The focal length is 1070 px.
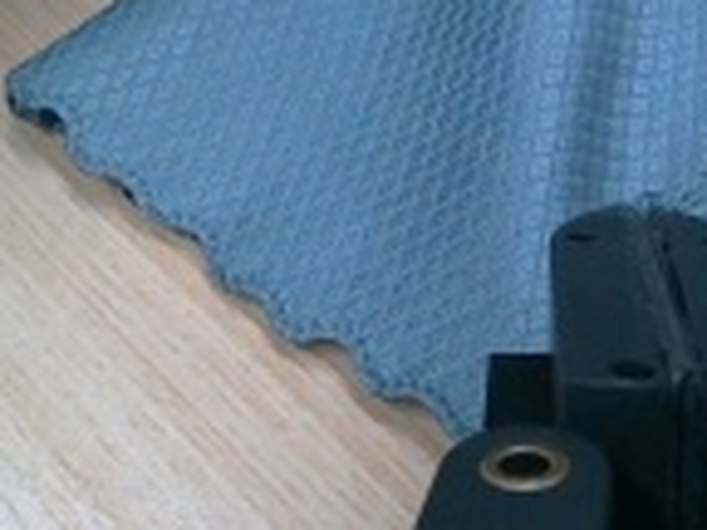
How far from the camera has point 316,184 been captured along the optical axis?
14.5 centimetres

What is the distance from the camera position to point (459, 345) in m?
0.11

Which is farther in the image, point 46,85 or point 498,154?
point 46,85

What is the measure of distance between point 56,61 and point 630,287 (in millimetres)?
109

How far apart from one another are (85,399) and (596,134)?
71 millimetres

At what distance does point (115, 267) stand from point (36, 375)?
0.02m

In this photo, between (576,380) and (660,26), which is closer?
(576,380)

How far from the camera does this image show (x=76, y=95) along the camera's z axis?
6.43 inches

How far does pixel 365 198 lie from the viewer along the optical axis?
0.14 meters

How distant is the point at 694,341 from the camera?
78mm

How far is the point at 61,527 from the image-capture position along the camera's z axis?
128 mm

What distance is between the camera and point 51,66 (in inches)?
6.60

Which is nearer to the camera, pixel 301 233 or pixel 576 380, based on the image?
pixel 576 380

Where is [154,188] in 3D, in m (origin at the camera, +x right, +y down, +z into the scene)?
(-0.026, -0.010, 0.153)

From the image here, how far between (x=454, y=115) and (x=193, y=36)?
0.04 meters

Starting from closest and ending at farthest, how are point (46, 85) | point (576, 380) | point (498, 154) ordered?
1. point (576, 380)
2. point (498, 154)
3. point (46, 85)

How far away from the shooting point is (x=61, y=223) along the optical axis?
15.5 cm

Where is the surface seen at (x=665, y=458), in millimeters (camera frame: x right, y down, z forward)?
(22, 14, 74)

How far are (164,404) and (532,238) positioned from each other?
4.9 centimetres

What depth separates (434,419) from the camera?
0.393ft

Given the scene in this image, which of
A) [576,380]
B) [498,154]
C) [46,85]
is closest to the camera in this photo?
[576,380]

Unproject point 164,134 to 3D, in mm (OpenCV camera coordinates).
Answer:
(-25, -18, 156)

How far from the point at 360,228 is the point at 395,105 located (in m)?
0.02
